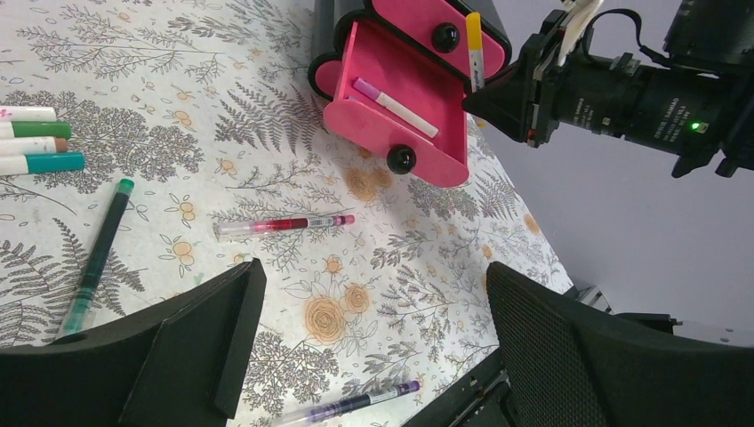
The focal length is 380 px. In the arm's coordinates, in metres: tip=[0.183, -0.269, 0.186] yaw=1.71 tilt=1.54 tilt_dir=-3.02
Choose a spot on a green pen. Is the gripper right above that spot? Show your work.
Green pen: pixel (98, 253)
Spot straight below the gripper: (222, 370)
Gap right in the picture ~ -0.097 m
Gap up in the picture ~ 0.054 m
Picture right, in the arm's axes = (cos(yaw), sin(yaw)) = (cos(1.71), sin(1.71)) = (-0.139, 0.990)
Picture up, in the arm's axes = (-sin(yaw), cos(yaw)) = (-0.990, -0.139)
Move = gap right * picture right + gap up * picture up = -0.097 * (-0.139, 0.990) + 0.054 * (-0.990, -0.139) = (-0.040, -0.104) m
New position = tip + move = (0.183, -0.269) + (-0.040, -0.104) = (0.143, -0.373) m
Length of the move = sqrt((-0.040)**2 + (-0.104)**2) = 0.111 m
Lined up (within 0.02 m)? 0.111 >= 0.02, so no
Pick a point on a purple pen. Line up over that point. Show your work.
Purple pen: pixel (356, 405)
Spot straight below the gripper: (222, 370)
Gap right in the picture ~ 0.106 m
Gap up in the picture ~ -0.010 m
Picture right, in the arm's axes = (cos(yaw), sin(yaw)) = (cos(1.71), sin(1.71)) = (-0.139, 0.990)
Picture up, in the arm's axes = (-sin(yaw), cos(yaw)) = (-0.990, -0.139)
Move = gap right * picture right + gap up * picture up = 0.106 * (-0.139, 0.990) + (-0.010) * (-0.990, -0.139) = (-0.005, 0.106) m
New position = tip + move = (0.183, -0.269) + (-0.005, 0.106) = (0.178, -0.163) m
Length of the move = sqrt((-0.005)**2 + 0.106**2) = 0.106 m
Lined up to begin with (within 0.02 m)? 0.106 >= 0.02, so no
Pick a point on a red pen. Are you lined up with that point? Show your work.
Red pen: pixel (284, 225)
Spot straight below the gripper: (222, 370)
Gap right in the picture ~ 0.021 m
Gap up in the picture ~ 0.127 m
Picture right, in the arm's axes = (cos(yaw), sin(yaw)) = (cos(1.71), sin(1.71)) = (-0.139, 0.990)
Picture up, in the arm's axes = (-sin(yaw), cos(yaw)) = (-0.990, -0.139)
Move = gap right * picture right + gap up * picture up = 0.021 * (-0.139, 0.990) + 0.127 * (-0.990, -0.139) = (-0.129, 0.003) m
New position = tip + move = (0.183, -0.269) + (-0.129, 0.003) = (0.054, -0.266) m
Length of the move = sqrt((-0.129)**2 + 0.003**2) = 0.129 m
Lined up (within 0.02 m)? 0.129 >= 0.02, so no
